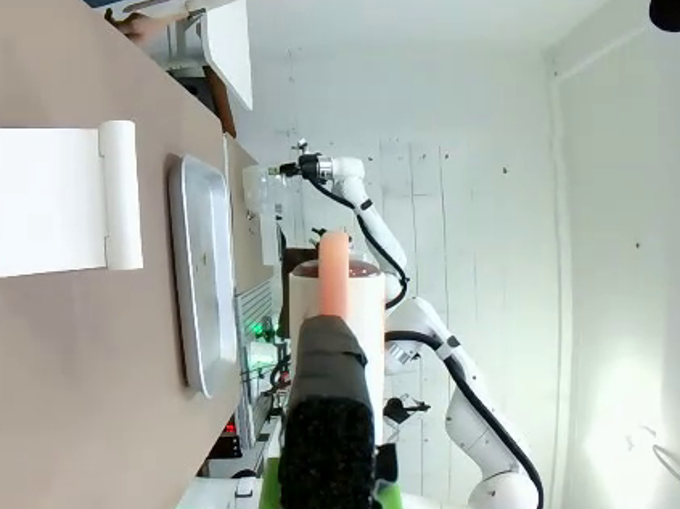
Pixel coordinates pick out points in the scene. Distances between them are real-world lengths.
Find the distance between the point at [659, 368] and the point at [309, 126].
2.71 m.
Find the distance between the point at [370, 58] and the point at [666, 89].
2.09 m.
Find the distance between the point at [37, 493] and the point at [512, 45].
3.96 m.
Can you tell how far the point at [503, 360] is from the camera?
3.92 m.
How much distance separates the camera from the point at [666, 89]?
2.43 m.
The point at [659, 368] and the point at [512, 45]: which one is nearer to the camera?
The point at [659, 368].
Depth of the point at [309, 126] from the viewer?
4.00 m.
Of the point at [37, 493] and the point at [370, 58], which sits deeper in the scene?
The point at [370, 58].
